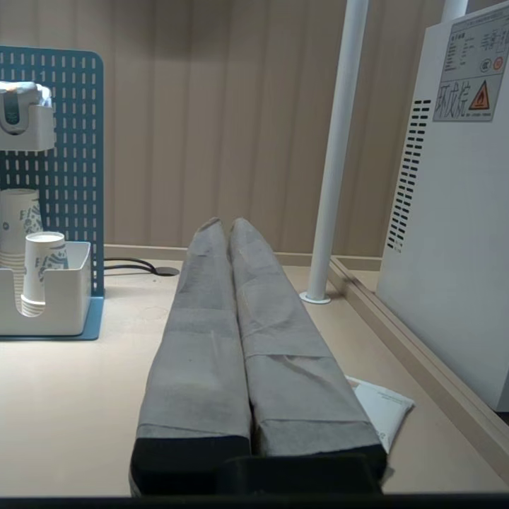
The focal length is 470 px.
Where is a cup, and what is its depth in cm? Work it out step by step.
Location: (47, 246)
Edges: (25, 266), (68, 268)
Size in the image = sqrt((68 - 25)**2 + (268 - 266)**2) = 43 px
Physical size ~ 5.7 cm
Depth = focal length * physical size / size in the image = 470 * 5.7 / 43 = 62.3 cm
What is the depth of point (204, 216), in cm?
99.4
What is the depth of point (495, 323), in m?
0.521
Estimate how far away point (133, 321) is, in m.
0.727
